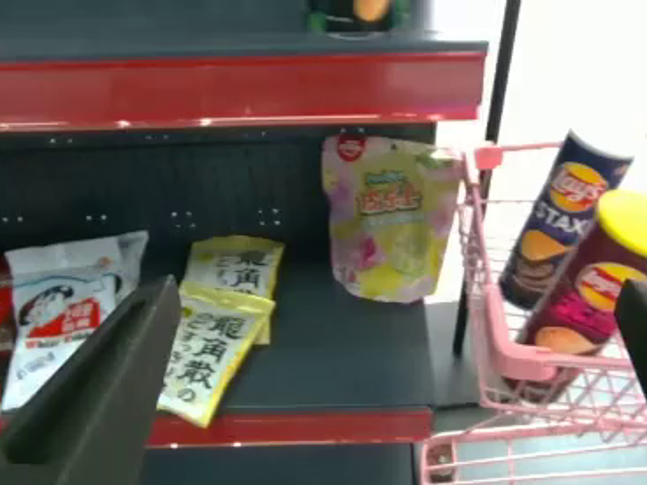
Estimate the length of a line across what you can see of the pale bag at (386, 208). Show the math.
True size ≈ 20.5 cm
Opposite edges: (377, 301), (393, 139)
Size in pixels = sqrt((393 - 377)^2 + (301 - 139)^2) = 163 px
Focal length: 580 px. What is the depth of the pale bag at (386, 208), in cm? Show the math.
Distance = focal length * true size / size in pixels = 580 * 20.5 / 163 = 72.9 cm
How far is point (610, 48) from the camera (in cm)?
258.1
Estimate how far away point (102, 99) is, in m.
0.359
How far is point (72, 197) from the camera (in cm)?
79.7
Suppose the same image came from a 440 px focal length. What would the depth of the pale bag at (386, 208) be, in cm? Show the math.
Distance = focal length * true size / size in pixels = 440 * 20.5 / 163 = 55.3 cm
